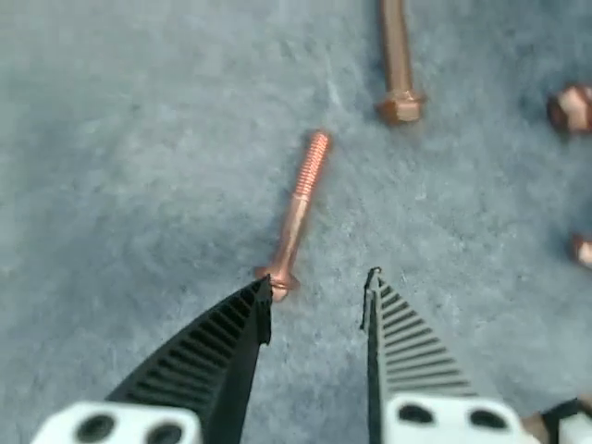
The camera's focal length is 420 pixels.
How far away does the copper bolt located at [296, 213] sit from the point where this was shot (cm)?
~17.4 centimetres
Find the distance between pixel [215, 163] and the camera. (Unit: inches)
~7.5 inches
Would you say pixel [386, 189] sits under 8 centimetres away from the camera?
no
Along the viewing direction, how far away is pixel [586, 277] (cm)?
~16.3 centimetres
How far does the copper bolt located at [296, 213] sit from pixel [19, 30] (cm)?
~16.3 centimetres
